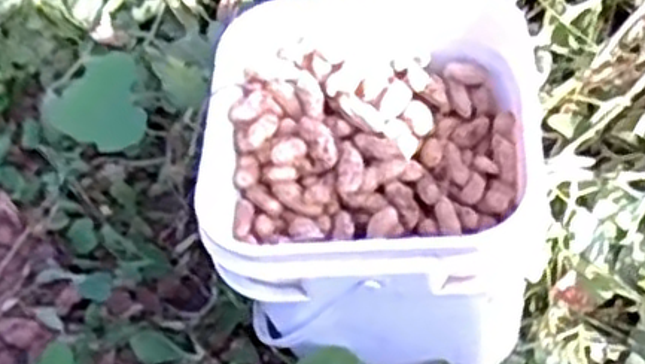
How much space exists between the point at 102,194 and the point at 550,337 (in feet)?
1.26

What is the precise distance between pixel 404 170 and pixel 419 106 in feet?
0.16

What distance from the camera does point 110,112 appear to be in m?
0.69

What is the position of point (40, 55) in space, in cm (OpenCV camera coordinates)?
(-25.3, -11.3, 88.8)

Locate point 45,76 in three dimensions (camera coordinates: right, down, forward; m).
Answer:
(-0.251, -0.095, 0.892)

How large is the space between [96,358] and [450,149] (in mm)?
292

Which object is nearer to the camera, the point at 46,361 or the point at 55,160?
the point at 46,361

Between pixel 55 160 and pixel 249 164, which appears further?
pixel 55 160

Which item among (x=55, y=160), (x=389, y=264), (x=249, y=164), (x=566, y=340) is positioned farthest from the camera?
(x=55, y=160)

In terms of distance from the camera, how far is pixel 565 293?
0.73 m

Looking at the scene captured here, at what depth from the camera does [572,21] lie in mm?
778

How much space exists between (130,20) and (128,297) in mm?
245

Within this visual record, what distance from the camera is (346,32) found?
0.68m

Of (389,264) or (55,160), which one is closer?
(389,264)

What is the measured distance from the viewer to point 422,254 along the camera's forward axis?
0.55m

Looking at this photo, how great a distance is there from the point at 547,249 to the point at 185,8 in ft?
1.18

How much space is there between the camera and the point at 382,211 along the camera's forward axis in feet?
2.05

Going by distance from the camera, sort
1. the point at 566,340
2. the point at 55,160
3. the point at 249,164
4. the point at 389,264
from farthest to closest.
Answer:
1. the point at 55,160
2. the point at 566,340
3. the point at 249,164
4. the point at 389,264

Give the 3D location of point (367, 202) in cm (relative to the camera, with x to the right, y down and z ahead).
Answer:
(3.0, 1.3, 63.7)

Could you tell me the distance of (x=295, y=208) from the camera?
638 mm

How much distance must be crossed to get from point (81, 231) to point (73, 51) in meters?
0.19

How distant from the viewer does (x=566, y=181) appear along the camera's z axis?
712mm

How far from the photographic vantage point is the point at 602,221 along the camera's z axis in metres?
0.74
